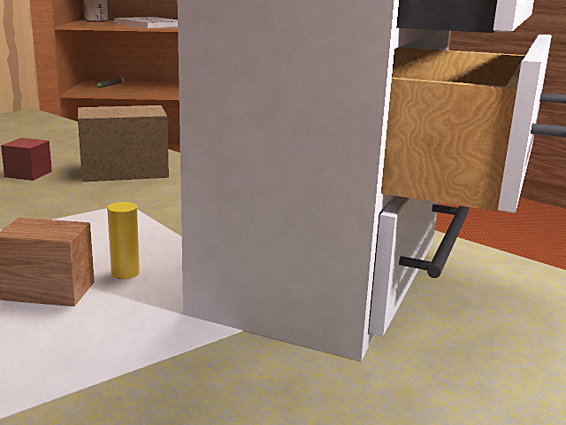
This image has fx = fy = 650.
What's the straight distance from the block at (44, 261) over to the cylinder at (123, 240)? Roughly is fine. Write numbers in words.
eight centimetres
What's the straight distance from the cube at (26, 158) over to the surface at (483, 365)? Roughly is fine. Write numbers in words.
seventy centimetres
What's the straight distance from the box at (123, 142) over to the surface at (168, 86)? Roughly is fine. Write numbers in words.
one hundred twenty-six centimetres
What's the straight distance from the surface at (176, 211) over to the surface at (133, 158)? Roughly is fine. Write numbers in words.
sixteen centimetres
